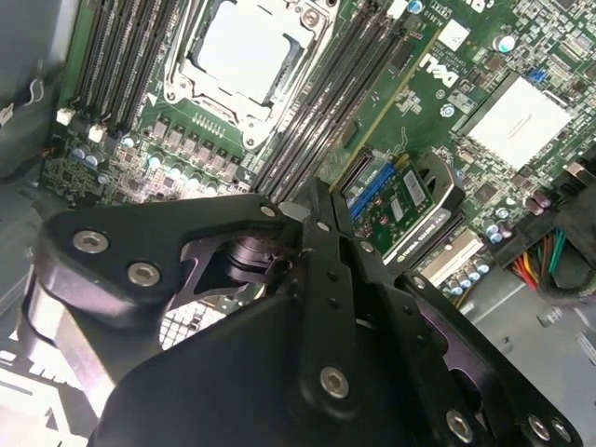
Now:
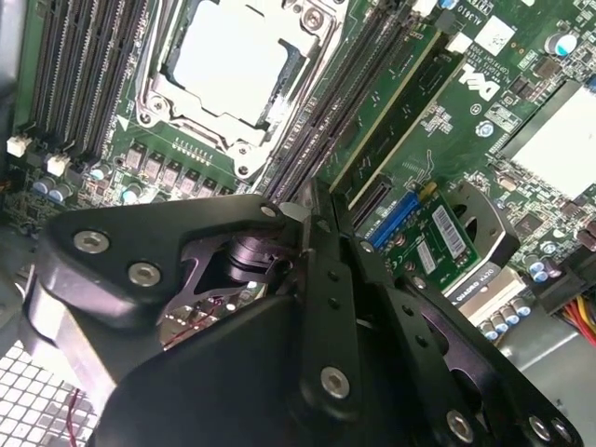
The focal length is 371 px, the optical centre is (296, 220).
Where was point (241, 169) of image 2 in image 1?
[248, 141]
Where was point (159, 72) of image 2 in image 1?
[186, 57]
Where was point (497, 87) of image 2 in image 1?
[457, 76]
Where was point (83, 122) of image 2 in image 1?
[119, 98]
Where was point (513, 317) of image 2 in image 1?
[475, 274]
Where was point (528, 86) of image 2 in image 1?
[481, 76]
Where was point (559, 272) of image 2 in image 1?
[510, 233]
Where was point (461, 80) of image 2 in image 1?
[428, 70]
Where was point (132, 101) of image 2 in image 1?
[161, 81]
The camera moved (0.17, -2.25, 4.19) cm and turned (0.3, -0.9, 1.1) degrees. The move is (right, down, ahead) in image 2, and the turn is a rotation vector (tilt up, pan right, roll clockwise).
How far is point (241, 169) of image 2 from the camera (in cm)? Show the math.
Match in image 1: (248, 141)
Lens distortion: small
Without the rotation = (248, 141) rotated by (-0.3, 0.9, -1.1) degrees = (252, 144)
Shift in y = 144 - 169 = -25 px
Pixels from centre = 144 - 220 = -76 px
Depth = (focal length * move down - pixels from centre * move ahead) / shift = (371 * (-2.25) - (-76) * 4.19) / (-25) = (-834.75 - (-318.44)) / (-25) = -516.31 / (-25) = 20.7 cm
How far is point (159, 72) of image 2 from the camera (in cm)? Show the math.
Match in image 1: (186, 57)
Lens distortion: small
Without the rotation = (186, 57) rotated by (-0.3, 0.9, -1.1) degrees = (189, 62)
Shift in x = 189 - 159 = 30 px
Pixels from centre = 189 - 296 = -107 px
Depth = (focal length * move right - pixels from centre * move ahead) / shift = (371 * 0.17 - (-107) * 4.19) / 30 = (63.07 - (-448.33)) / 30 = 511.4 / 30 = 17.0 cm
